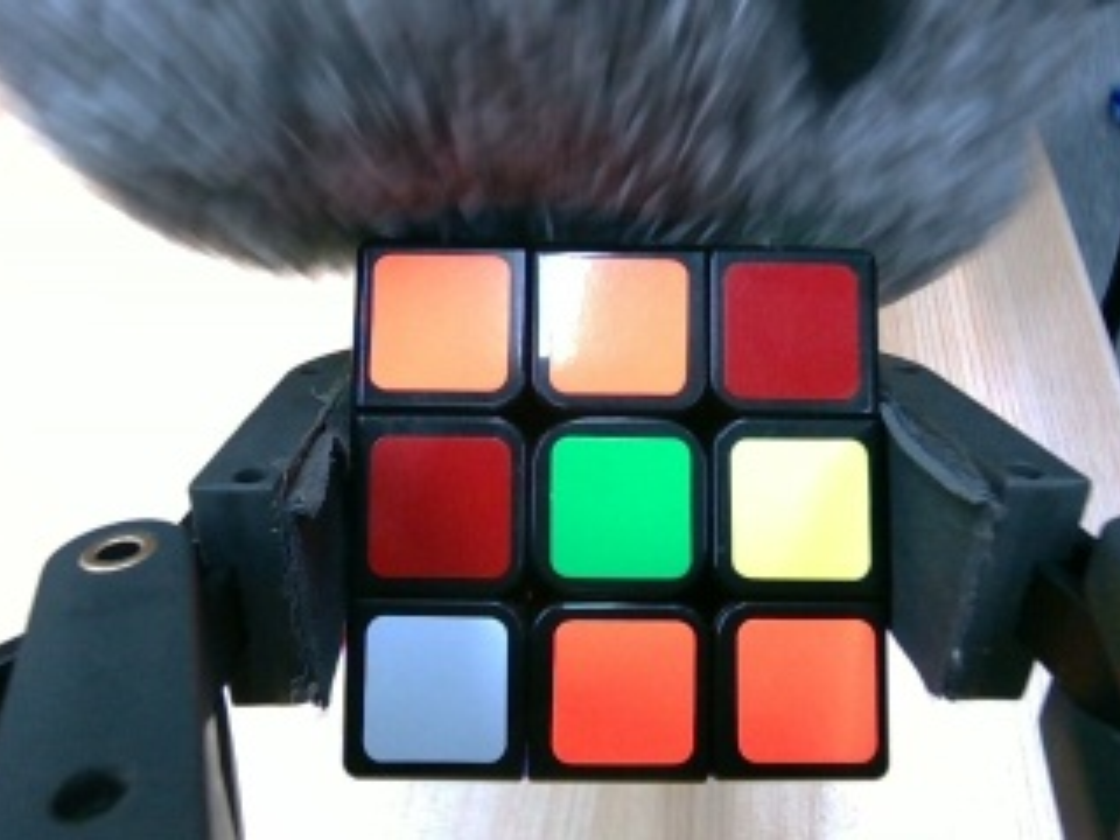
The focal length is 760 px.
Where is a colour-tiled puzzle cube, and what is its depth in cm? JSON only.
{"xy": [617, 575], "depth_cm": 8.6}
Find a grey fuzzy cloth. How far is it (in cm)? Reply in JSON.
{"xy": [295, 127], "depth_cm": 9.1}
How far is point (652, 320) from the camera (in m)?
0.089
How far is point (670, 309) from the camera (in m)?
0.089
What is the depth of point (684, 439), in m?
0.088
